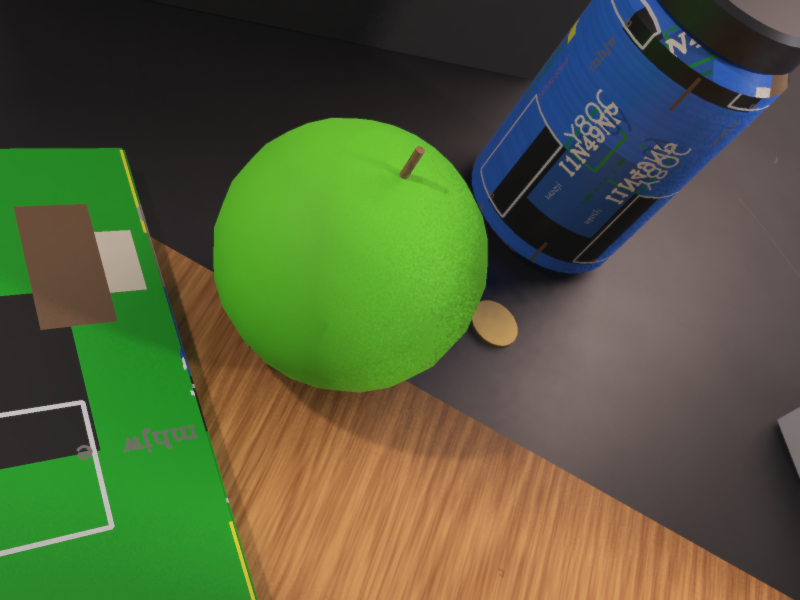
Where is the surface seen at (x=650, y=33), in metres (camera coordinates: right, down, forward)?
(0.075, -0.080, 0.256)

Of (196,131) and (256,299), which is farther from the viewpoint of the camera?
(196,131)

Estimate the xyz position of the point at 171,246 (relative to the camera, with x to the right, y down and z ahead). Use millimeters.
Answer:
(-72, -17, 269)

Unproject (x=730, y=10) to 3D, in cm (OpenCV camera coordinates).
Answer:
(9.4, -8.3, 24.2)

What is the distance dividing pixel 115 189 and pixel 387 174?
0.304ft

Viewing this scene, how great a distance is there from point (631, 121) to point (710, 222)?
0.15 meters

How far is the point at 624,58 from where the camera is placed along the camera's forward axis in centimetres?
26.5

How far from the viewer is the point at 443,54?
0.38m

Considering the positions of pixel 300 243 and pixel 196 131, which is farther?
pixel 196 131

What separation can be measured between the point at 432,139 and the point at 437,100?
0.03 m

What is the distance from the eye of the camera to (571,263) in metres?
0.33

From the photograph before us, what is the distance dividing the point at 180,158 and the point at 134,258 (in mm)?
55

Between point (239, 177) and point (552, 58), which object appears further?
point (552, 58)

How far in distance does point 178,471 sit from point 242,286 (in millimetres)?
51

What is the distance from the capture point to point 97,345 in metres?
0.23

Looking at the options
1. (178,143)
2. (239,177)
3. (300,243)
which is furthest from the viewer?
(178,143)

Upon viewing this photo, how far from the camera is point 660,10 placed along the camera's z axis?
256 millimetres

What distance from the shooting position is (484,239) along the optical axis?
239 millimetres

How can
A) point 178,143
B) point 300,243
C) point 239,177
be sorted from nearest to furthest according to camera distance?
point 300,243, point 239,177, point 178,143

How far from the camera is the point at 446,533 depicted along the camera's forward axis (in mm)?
254

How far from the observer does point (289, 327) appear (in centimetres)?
21.7

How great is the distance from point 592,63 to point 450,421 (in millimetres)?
125

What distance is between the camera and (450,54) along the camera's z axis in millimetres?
380
